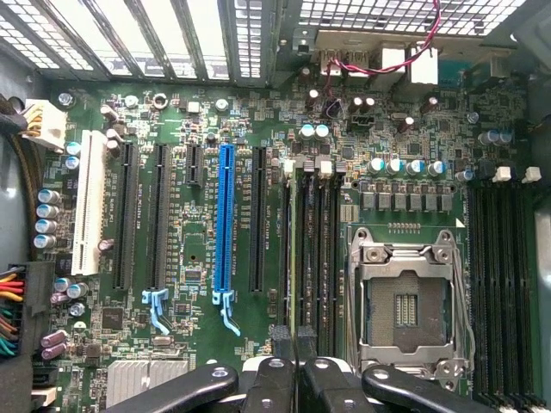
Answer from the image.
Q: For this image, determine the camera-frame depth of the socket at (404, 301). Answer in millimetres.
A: 216 millimetres.
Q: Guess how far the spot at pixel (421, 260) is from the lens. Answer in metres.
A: 0.214 metres.
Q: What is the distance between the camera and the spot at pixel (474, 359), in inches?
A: 8.5 inches.
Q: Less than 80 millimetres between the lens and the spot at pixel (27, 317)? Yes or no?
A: No.
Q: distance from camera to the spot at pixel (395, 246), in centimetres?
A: 21.9 centimetres.
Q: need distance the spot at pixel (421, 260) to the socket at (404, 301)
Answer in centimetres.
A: 2.9 centimetres.
